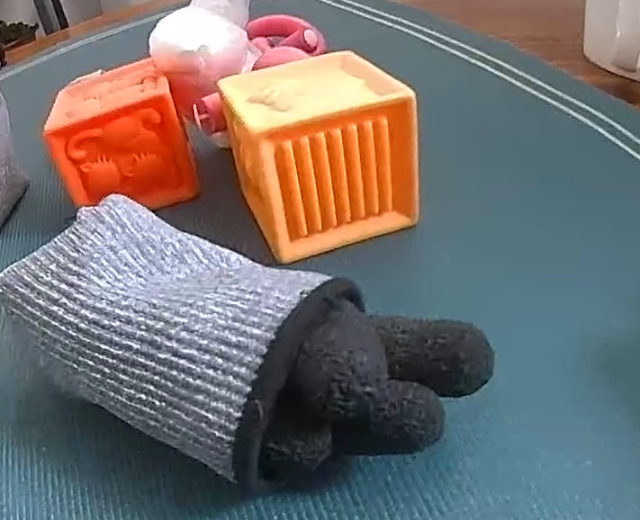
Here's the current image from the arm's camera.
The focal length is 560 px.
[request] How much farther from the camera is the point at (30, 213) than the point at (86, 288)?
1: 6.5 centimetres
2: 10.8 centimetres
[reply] 2
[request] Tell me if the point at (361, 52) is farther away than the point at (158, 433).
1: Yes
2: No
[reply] 1
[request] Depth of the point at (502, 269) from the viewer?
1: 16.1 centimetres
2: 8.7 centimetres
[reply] 1
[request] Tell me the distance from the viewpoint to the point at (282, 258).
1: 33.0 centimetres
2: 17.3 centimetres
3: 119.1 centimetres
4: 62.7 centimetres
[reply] 2
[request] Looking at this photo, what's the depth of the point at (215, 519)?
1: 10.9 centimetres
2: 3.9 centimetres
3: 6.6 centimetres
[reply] 1
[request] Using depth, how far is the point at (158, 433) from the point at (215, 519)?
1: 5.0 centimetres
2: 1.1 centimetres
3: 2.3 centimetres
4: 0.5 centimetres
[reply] 3
